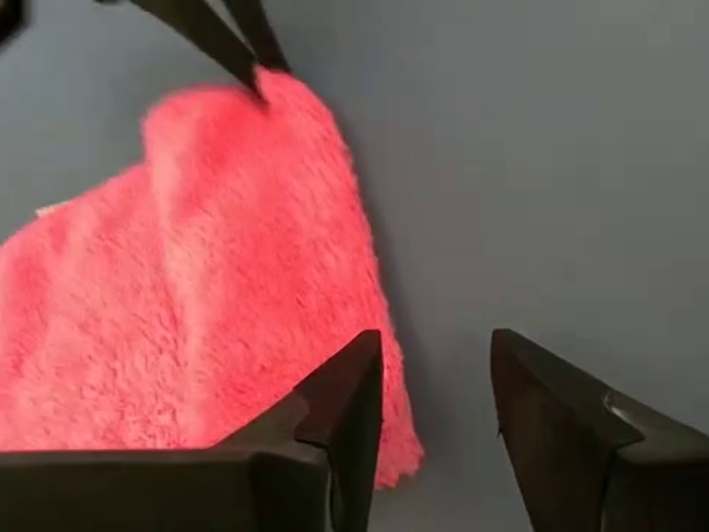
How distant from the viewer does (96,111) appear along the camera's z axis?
10.31 inches

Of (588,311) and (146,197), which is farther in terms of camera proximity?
(146,197)

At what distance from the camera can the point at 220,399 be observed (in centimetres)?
14.0

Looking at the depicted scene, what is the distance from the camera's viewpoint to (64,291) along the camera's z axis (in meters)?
0.181

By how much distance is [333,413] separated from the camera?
2.66 inches

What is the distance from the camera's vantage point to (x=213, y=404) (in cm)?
14.1

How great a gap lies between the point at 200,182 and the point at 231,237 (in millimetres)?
25

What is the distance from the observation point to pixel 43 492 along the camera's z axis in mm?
38

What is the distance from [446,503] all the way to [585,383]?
71 millimetres

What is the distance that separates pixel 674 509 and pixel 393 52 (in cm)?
18.2

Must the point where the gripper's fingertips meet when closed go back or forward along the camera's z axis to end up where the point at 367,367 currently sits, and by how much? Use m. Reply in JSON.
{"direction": "back", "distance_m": 0.023}

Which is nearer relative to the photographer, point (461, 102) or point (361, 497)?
point (361, 497)

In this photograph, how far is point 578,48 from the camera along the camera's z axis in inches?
6.13

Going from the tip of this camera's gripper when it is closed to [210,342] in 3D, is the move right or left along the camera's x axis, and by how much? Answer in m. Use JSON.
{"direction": "left", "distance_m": 0.061}

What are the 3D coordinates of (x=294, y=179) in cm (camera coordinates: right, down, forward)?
(-2.0, -2.9, 16.2)

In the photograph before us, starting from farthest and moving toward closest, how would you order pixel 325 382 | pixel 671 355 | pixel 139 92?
pixel 139 92, pixel 671 355, pixel 325 382

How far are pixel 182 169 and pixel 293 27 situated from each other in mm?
93

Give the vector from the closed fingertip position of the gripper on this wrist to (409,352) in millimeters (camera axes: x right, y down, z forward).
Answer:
(-1, 6, 38)

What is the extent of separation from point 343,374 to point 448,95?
0.127 meters

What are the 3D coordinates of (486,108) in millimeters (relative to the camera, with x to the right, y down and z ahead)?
(46, -55, 164)

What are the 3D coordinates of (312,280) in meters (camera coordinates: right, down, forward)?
(-0.013, 0.004, 0.148)

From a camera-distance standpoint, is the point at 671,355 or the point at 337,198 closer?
the point at 671,355

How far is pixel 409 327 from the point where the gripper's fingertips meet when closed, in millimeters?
41

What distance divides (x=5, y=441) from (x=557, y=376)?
0.182m

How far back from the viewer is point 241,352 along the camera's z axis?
143 mm

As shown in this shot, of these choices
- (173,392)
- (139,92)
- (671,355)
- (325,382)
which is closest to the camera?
(325,382)

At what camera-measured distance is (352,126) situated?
185 mm
